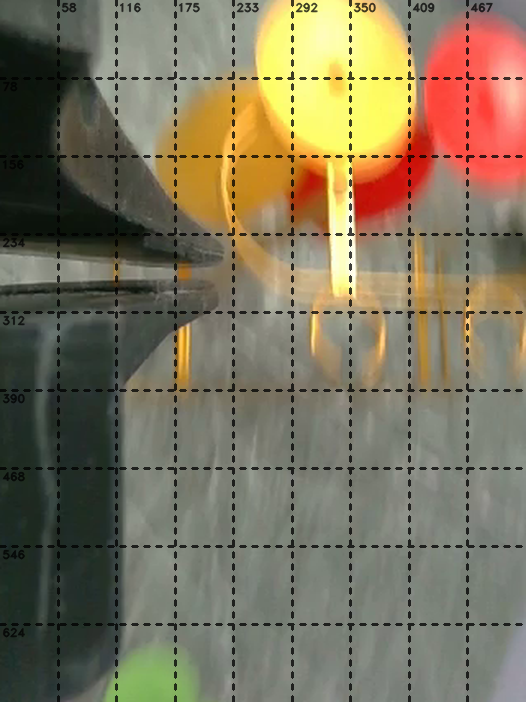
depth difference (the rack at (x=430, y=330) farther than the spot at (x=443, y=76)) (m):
0.386
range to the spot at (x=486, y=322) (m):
0.689
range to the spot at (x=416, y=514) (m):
0.635
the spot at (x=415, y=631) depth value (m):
0.623
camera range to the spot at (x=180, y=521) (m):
0.557
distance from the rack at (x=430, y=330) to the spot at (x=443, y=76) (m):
0.410
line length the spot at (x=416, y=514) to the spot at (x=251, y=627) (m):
0.189
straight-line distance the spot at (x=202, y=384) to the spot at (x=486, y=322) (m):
0.322
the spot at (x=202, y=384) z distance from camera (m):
0.575
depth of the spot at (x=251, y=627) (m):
0.569
